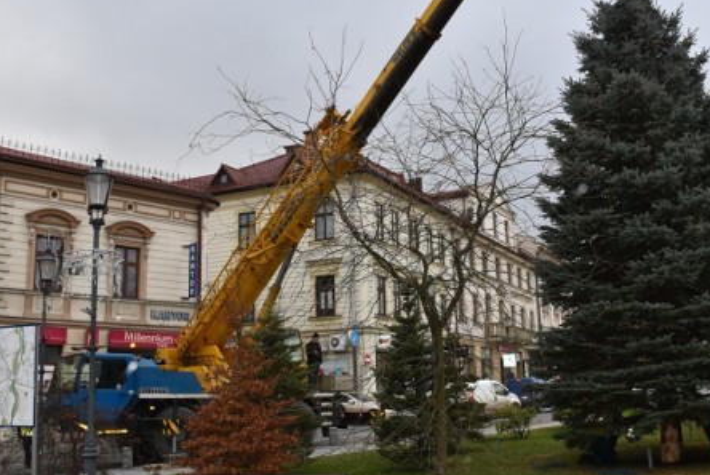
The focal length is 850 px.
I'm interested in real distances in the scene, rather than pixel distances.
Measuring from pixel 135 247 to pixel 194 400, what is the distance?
41.9 feet

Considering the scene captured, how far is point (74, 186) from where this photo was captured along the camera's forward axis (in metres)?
31.2

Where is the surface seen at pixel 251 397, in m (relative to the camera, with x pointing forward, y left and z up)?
(15.21, 1.81, -2.81)

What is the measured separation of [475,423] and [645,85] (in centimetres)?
719

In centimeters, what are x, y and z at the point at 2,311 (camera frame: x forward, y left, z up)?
(2871, 1158, -241)

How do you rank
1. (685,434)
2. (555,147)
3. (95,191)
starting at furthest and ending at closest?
1. (685,434)
2. (555,147)
3. (95,191)

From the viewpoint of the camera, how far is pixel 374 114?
52.4 ft

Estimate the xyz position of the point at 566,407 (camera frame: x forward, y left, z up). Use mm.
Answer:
(14816, -3697, -2956)

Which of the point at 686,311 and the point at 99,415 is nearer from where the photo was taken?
the point at 686,311

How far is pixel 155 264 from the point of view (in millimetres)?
33027

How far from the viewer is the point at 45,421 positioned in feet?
47.3

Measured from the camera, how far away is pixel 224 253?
47.7 m

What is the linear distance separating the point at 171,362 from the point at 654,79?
1264cm

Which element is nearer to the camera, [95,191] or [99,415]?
[95,191]

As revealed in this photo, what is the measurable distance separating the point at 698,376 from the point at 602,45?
6.63m

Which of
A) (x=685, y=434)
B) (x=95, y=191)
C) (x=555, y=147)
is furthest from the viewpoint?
(x=685, y=434)

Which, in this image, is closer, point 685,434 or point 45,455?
point 45,455

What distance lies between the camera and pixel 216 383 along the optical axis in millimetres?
16917

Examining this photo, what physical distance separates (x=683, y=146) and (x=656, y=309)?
314cm

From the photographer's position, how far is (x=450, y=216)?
12.3 metres

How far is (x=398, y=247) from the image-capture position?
12098 mm

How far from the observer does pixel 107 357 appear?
20960 millimetres

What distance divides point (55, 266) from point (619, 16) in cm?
1312
